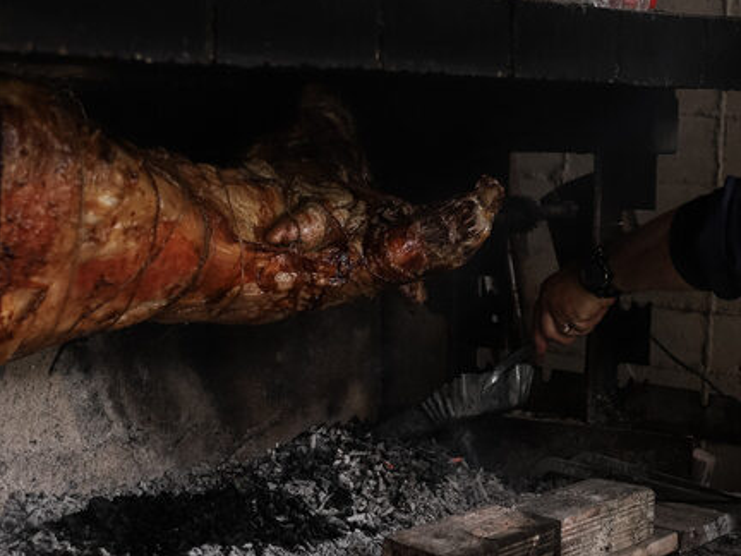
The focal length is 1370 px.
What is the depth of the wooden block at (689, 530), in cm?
300.2
